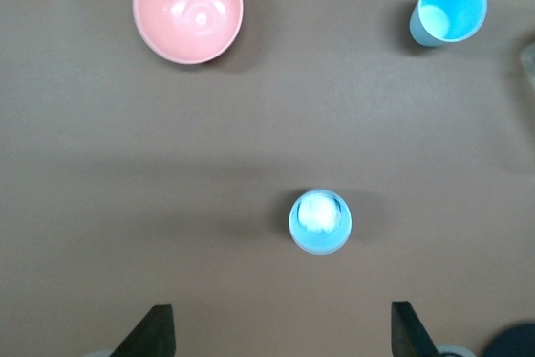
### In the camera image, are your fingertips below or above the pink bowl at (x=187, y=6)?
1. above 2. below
2

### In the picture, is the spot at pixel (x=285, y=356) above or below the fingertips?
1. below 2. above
1

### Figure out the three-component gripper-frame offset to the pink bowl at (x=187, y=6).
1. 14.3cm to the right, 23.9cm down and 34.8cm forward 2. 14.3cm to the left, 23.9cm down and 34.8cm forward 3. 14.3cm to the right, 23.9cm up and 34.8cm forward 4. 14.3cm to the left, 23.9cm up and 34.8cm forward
4

